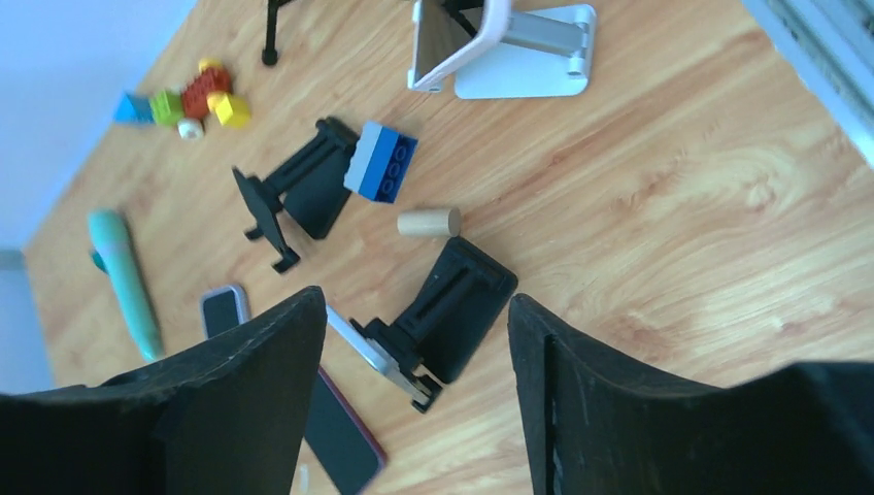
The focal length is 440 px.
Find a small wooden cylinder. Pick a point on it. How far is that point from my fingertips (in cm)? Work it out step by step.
Where the fingertips would meet: pixel (414, 298), depth ≈ 14.9 cm
Small wooden cylinder: pixel (428, 221), depth ≈ 37.1 cm
Ahead = object depth - fingertip depth = 37.1 - 14.9 = 22.2 cm
Right of the fingertips ≈ 0.2 cm
Down from the fingertips ≈ -3.8 cm
Distance = √(ahead² + right² + down²) = √(22.2² + 0.2² + (-3.8)²) = 22.5 cm
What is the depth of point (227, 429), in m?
0.081
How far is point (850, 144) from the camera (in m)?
0.254
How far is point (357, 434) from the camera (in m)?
0.430
